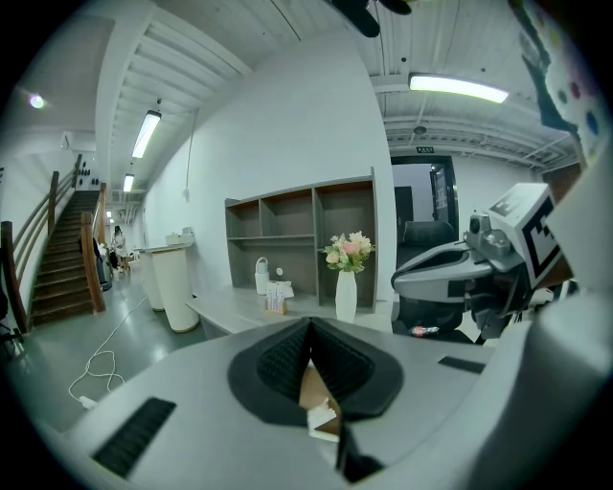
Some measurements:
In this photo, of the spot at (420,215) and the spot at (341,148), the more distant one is the spot at (420,215).
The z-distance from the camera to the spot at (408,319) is 71.4 centimeters.
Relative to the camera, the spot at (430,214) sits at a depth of 292.2 centimeters.
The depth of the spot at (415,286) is 12.7 centimeters.
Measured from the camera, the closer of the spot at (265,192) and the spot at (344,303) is the spot at (344,303).
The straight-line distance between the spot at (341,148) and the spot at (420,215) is 361.5 centimeters.
